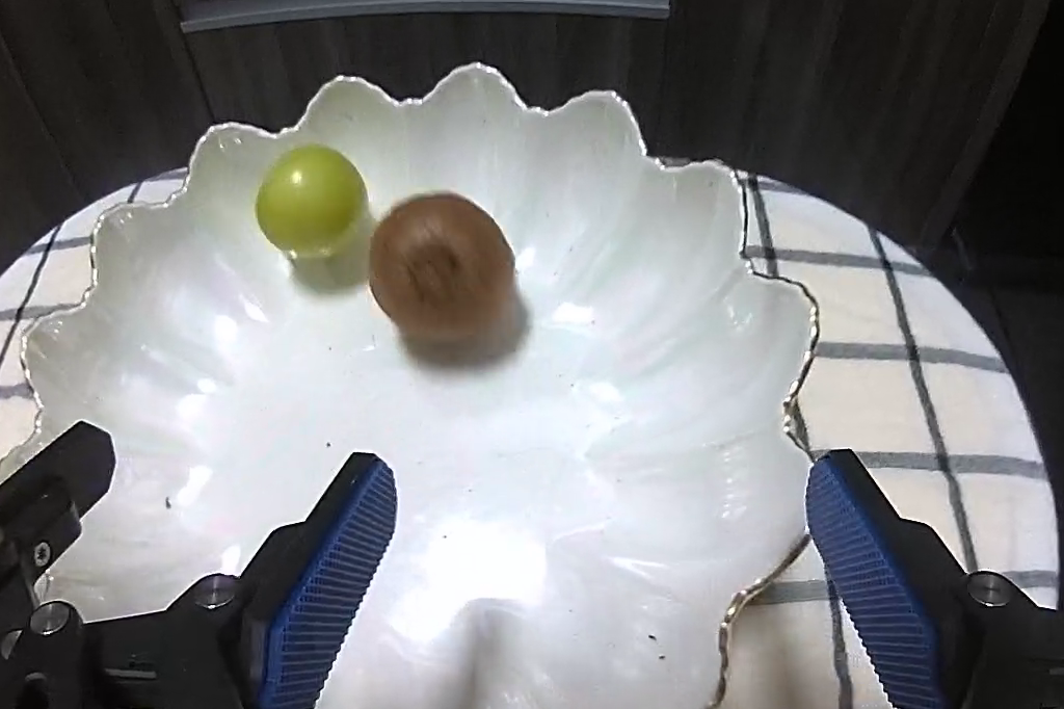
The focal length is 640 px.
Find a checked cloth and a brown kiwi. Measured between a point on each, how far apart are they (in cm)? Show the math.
Checked cloth: pixel (880, 361), depth ≈ 26.4 cm
Brown kiwi: pixel (441, 269), depth ≈ 22.1 cm
Gap across the image ≈ 18.4 cm
Depth gap = 26.4 - 22.1 = 4.3 cm
Distance = √(gap across the image² + depth gap²) = √(18.4² + 4.3²) = 18.9 cm
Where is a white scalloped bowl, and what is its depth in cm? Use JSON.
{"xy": [103, 319], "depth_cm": 20.6}
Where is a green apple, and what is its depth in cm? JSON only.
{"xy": [311, 197], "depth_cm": 23.7}
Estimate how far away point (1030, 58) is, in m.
0.560
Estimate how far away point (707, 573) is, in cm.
16.9
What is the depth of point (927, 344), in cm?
26.9
